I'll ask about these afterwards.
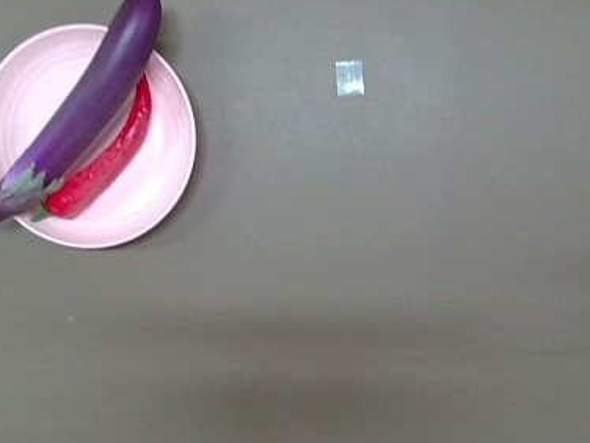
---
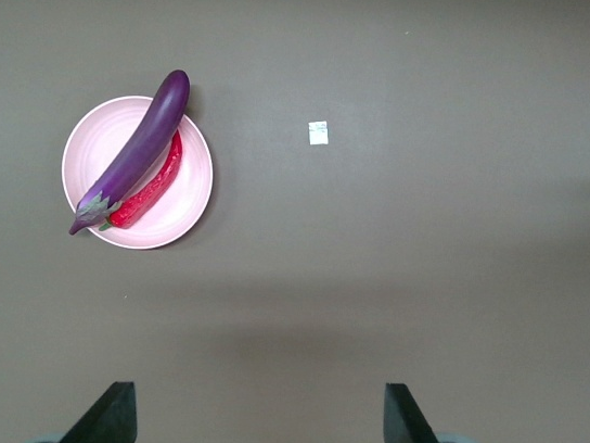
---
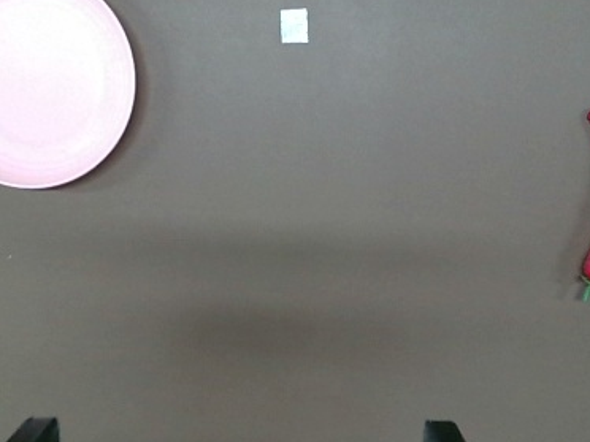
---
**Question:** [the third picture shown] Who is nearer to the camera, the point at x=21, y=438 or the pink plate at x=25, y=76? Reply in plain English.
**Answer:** Should be the point at x=21, y=438.

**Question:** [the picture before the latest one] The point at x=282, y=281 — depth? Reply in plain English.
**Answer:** About 0.581 metres from the camera.

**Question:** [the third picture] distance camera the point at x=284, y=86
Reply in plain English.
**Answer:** 0.562 metres, roughly.

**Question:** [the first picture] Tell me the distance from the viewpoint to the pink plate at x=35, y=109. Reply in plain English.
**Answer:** Its depth is about 0.573 metres.

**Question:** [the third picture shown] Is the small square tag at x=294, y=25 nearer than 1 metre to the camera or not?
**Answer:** yes

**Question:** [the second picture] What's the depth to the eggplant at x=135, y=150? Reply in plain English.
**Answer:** It's about 0.509 metres away.

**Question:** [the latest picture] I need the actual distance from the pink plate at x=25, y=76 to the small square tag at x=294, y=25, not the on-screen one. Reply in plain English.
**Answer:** About 0.252 metres.

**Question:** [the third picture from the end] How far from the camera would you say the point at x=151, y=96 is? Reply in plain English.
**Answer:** Its depth is about 0.563 metres.

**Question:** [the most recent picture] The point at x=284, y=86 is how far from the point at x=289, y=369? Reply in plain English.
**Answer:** Roughly 0.274 metres.

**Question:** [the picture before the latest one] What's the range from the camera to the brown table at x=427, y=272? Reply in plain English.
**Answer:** About 0.580 metres from the camera.

